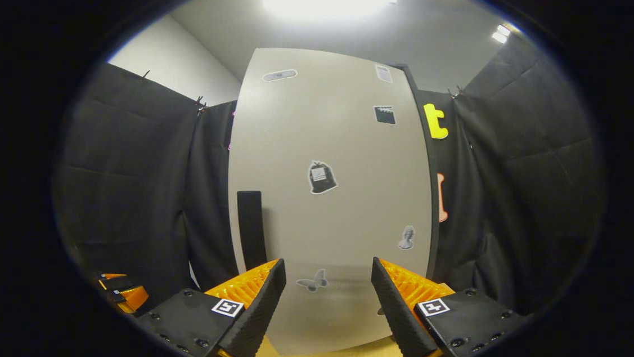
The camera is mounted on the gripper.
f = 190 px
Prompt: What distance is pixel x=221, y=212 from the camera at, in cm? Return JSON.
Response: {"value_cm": 76.5}

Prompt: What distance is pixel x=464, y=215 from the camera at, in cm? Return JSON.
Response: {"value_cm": 74.7}

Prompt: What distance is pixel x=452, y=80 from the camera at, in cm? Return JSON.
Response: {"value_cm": 91.5}

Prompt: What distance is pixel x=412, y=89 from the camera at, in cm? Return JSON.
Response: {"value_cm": 33.0}

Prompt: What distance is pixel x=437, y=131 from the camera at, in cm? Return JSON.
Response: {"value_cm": 87.8}

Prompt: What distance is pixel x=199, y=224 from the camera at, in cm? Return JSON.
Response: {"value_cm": 75.2}

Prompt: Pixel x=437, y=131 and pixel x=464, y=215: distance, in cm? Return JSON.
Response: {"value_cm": 58.8}

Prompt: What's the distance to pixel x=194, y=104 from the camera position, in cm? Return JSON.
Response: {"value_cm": 91.6}

